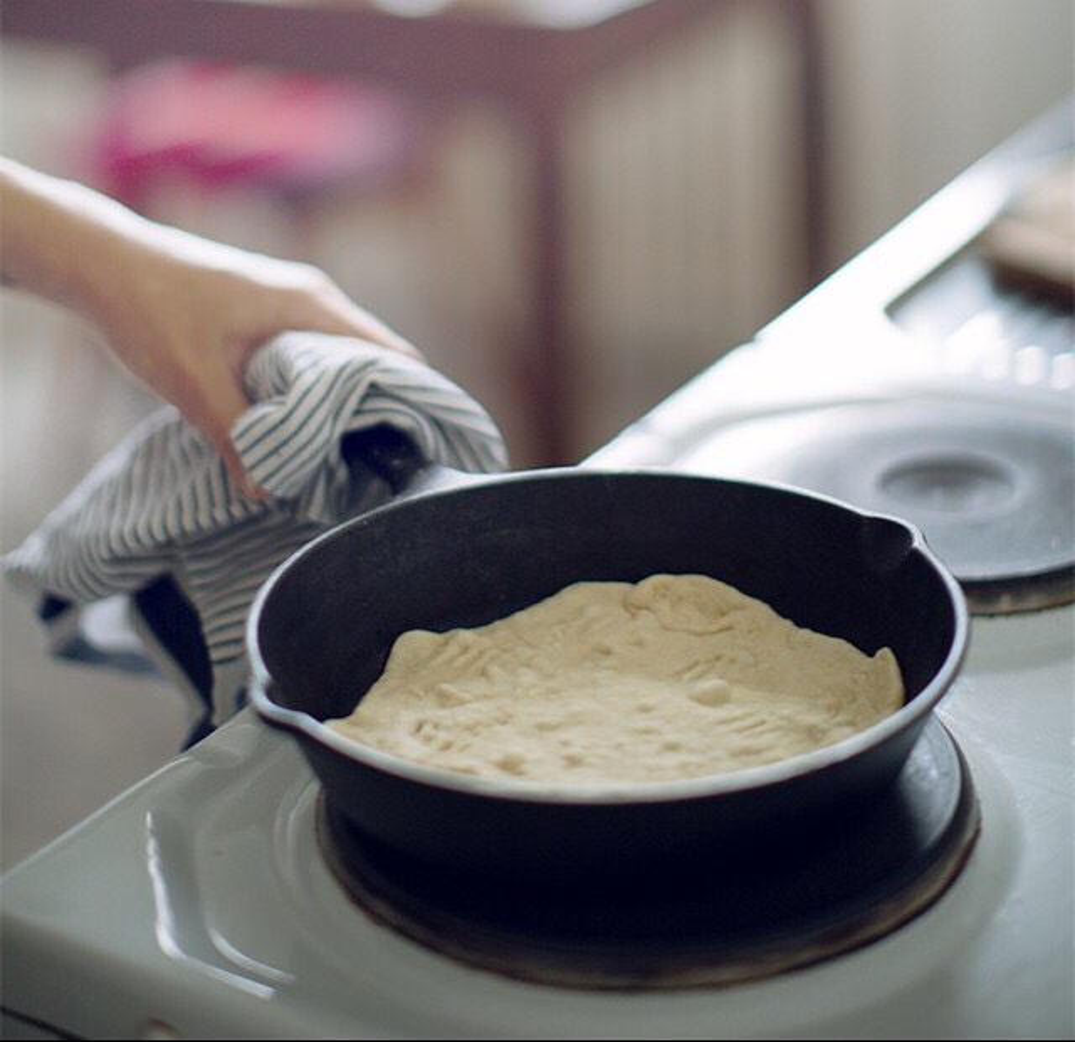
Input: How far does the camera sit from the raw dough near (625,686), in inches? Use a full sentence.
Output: From the lens, the raw dough near (625,686) is about 33.3 inches away.
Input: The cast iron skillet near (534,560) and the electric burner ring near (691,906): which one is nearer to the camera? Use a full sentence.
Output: Depth-wise, of the cast iron skillet near (534,560) and the electric burner ring near (691,906), the nearer is the electric burner ring.
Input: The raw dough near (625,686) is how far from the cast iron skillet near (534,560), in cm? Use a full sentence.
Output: Measured in 3D, the distance from the cast iron skillet near (534,560) to the raw dough near (625,686) is 9.2 centimeters.
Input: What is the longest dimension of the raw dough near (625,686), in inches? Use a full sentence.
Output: At its longest, the raw dough near (625,686) measures roughly 8.3 inches.
